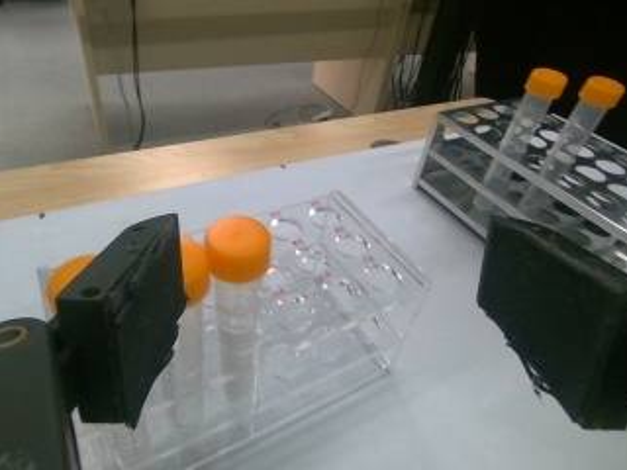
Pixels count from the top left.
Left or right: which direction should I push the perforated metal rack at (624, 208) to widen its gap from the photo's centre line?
right

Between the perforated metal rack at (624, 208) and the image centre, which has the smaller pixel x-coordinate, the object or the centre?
the centre

